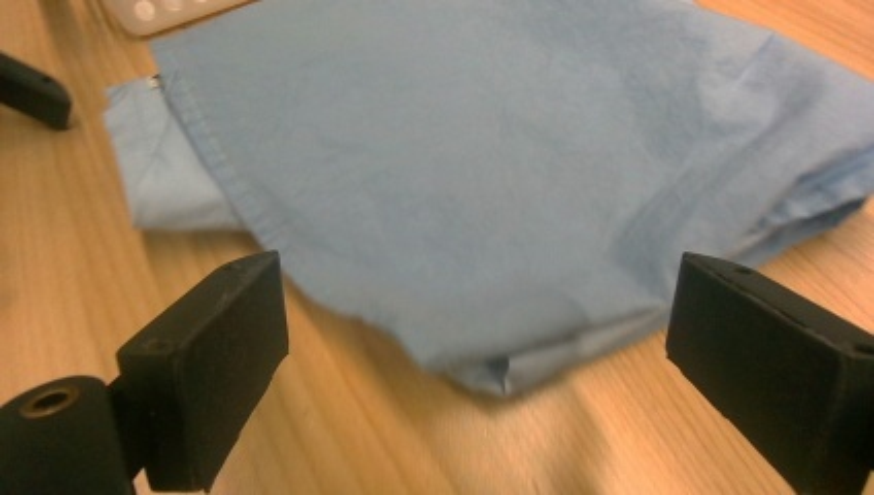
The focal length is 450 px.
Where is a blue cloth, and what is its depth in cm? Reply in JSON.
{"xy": [495, 176], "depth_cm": 16.6}
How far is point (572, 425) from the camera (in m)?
0.131
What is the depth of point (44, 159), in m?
0.192
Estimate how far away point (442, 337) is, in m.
0.131
